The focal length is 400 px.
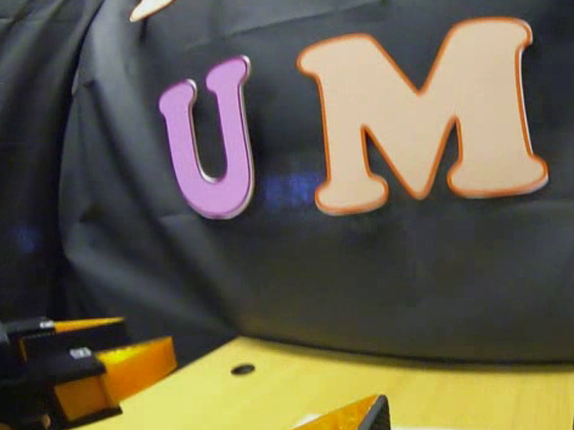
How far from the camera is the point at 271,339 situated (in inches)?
35.19

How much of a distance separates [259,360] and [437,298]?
446mm

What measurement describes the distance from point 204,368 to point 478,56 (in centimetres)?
89.1

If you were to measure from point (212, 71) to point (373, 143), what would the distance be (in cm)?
43.8

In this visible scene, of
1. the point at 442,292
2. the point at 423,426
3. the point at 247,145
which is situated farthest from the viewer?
the point at 247,145

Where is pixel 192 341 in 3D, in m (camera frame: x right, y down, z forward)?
(-0.313, 0.396, 1.091)

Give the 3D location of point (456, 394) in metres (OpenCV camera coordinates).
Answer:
(0.245, 0.330, 0.520)

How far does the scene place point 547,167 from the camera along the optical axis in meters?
0.465

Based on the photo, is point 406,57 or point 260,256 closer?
point 406,57

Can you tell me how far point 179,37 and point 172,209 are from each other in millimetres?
474

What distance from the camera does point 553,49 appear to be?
437mm

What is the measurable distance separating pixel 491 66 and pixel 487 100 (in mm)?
65

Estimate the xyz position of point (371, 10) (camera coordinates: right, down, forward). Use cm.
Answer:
(10.4, -41.1, 60.2)

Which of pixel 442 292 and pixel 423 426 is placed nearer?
pixel 423 426

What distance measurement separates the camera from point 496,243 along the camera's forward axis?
530mm

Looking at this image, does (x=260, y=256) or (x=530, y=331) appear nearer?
(x=530, y=331)

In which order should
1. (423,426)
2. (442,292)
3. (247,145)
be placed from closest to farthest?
(423,426), (442,292), (247,145)

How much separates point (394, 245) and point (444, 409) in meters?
0.316

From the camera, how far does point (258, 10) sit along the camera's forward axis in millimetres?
739

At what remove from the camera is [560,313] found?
48.1 cm

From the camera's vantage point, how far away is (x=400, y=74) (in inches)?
22.76

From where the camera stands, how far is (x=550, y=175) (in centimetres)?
46.4

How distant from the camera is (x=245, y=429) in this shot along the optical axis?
56.3 cm
